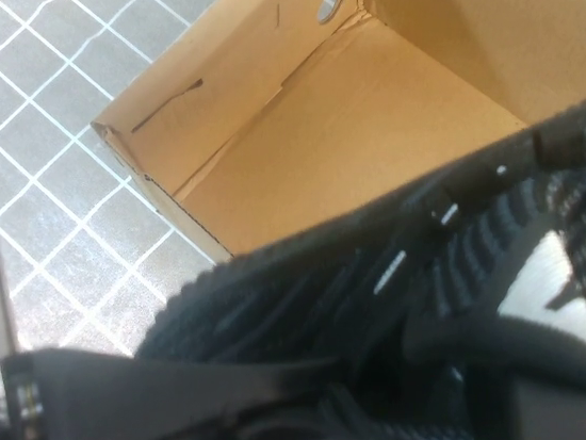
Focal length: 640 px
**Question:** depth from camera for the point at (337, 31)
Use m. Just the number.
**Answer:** 0.458

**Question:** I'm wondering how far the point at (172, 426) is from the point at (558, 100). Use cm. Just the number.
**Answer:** 34.0

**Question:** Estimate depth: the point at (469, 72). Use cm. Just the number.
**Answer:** 43.4

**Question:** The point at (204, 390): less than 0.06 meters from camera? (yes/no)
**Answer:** no

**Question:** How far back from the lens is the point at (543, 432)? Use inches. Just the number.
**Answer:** 3.0

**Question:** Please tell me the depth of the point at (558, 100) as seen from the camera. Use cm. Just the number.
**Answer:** 39.2

